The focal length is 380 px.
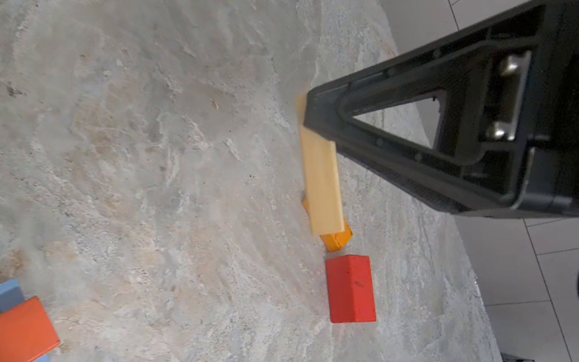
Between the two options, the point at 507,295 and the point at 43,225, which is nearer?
the point at 43,225

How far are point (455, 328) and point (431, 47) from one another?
0.444m

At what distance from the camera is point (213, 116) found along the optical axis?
364 mm

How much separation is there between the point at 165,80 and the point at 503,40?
248mm

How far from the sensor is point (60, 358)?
0.682 feet

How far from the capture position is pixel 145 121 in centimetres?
31.1

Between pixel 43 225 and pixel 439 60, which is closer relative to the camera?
pixel 439 60

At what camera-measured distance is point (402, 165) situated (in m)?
0.178

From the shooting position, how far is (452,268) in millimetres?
568

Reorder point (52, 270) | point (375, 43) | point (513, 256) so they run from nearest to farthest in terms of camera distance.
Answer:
point (52, 270) → point (375, 43) → point (513, 256)

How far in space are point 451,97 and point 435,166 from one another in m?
0.040

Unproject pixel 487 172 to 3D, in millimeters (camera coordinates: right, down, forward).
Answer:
(70, 0, 172)

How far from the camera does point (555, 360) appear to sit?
62.6 centimetres

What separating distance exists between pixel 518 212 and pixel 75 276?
23.9 cm

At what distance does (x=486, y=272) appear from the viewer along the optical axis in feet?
2.180

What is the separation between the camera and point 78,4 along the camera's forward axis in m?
0.301

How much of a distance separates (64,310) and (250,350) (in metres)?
0.163

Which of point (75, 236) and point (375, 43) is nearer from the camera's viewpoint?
point (75, 236)

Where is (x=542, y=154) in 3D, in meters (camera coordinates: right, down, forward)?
(0.081, -0.006, 0.163)

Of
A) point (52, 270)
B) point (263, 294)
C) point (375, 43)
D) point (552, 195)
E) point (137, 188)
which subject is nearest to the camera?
point (552, 195)

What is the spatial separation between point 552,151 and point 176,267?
22.5cm

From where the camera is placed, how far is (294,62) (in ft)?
1.535

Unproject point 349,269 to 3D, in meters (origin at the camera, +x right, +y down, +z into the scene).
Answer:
(0.054, 0.081, 0.388)
